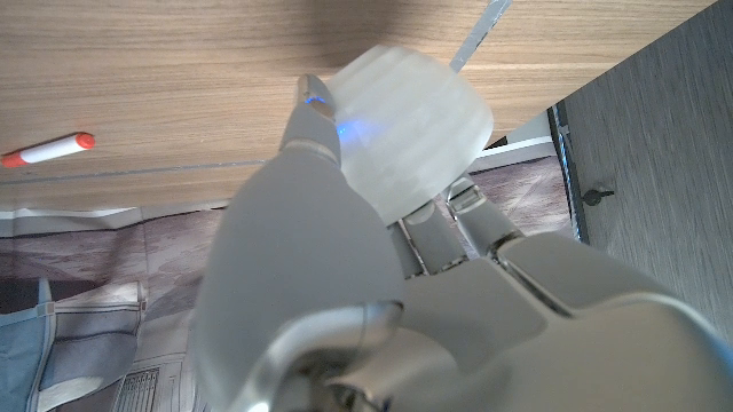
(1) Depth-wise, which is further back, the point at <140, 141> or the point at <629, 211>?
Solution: Probably the point at <629, 211>.
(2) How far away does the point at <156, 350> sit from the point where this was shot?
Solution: Maybe 60.0 cm.
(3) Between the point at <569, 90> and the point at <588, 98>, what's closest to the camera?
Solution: The nearer one is the point at <569, 90>.
